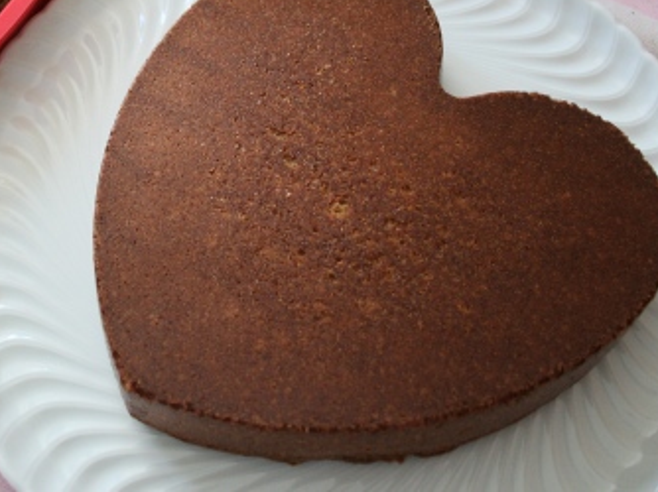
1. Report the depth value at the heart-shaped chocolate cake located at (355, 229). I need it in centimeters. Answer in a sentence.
From the lens, the heart-shaped chocolate cake located at (355, 229) is about 47.5 cm away.
